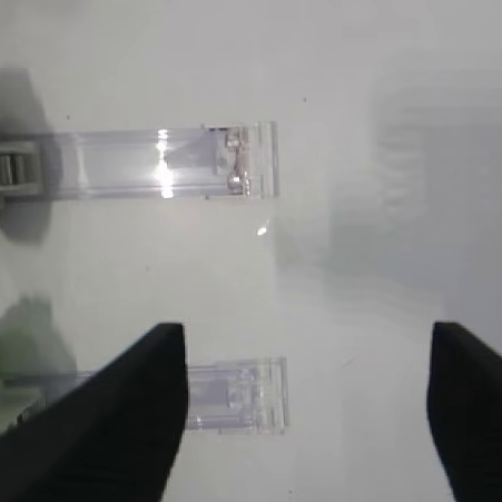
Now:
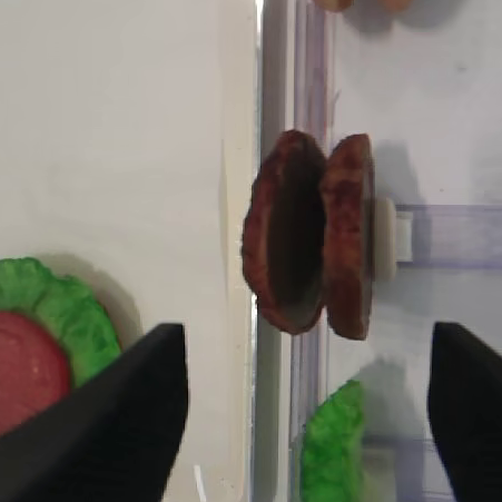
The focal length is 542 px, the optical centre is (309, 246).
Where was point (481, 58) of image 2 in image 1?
out of view
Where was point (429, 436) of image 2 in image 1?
[82, 369]
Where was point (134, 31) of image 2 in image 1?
out of view
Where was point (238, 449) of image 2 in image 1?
out of view
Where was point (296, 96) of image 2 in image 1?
out of view
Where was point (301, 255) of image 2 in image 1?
out of view
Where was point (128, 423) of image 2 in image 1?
on the gripper
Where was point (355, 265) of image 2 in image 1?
out of view
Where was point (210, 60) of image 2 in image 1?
out of view
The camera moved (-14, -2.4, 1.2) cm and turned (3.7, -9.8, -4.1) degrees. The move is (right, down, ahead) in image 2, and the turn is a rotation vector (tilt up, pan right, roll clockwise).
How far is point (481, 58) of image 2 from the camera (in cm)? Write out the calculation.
Match in image 1: out of view, so can't triangulate
Depth by eye ~ 28.1 cm
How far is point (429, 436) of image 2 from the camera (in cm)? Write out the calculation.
Match in image 1: (82, 369)
Lens distortion: small
With the camera's turn undone = (82, 369) rotated by (-3.7, 9.8, 4.1) degrees = (173, 386)
Shift in x = 173 - 429 = -256 px
Pixels from centre = 173 - 309 = -136 px
Depth = (focal length * move right - pixels from centre * move ahead) / shift = (542 * (-14) - (-136) * 1.2) / (-256) = (-7588 - (-163.2)) / (-256) = -7424.8 / (-256) = 29.0 cm
